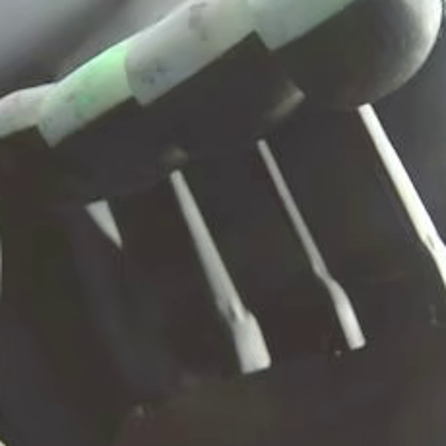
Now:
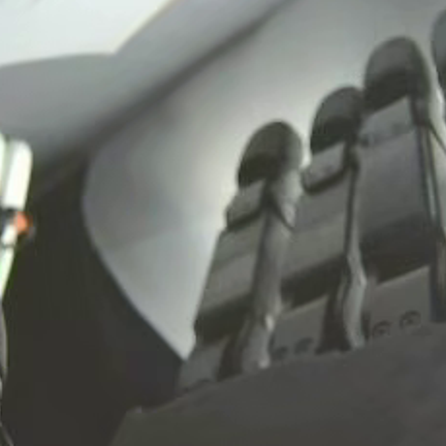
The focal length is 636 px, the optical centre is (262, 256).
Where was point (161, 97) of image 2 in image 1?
[121, 2]
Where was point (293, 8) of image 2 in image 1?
out of view
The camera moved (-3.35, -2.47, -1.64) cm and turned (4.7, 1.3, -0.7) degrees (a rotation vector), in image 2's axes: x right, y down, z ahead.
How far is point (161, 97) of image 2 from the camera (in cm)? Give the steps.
In image 1: (121, 2)
Lens distortion: small
Corrected for the turn = (121, 2) rotated by (-4.7, -1.3, 0.7) degrees = (113, 58)
Disparity in x = 113 - 161 = -48 px
Pixels from centre = 113 - 262 = -149 px
Depth = (focal length * move right - pixels from centre * move ahead) / disparity = (636 * (-3.35) - (-149) * (-1.64)) / (-48) = (-2130.6 - 244.36) / (-48) = -2374.96 / (-48) = 49.5 cm
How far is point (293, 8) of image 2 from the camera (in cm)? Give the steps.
In image 1: out of view, so can't triangulate
Estimated depth ~ 42.4 cm
